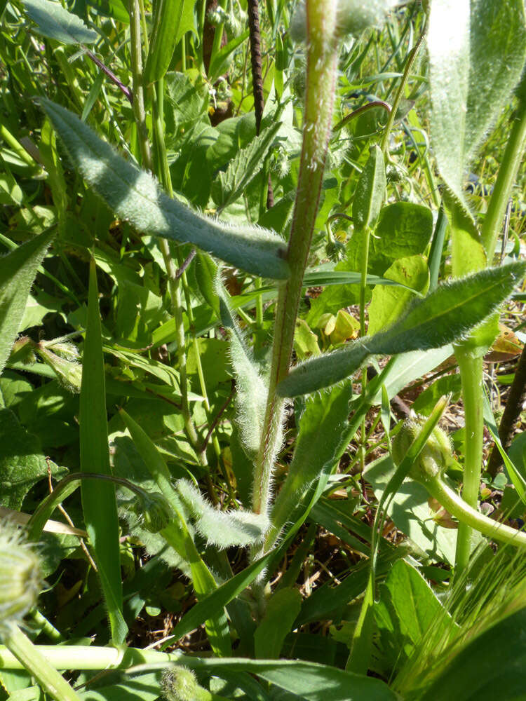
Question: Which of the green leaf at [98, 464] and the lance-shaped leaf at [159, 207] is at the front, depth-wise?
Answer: The lance-shaped leaf, I think.

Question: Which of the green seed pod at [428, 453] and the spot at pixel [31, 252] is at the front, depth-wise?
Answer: The spot at pixel [31, 252], I think.

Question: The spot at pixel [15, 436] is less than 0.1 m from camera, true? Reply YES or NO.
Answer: NO

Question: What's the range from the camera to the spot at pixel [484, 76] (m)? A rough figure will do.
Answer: 0.20 m from the camera.

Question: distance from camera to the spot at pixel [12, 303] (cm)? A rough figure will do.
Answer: Close to 21 cm.

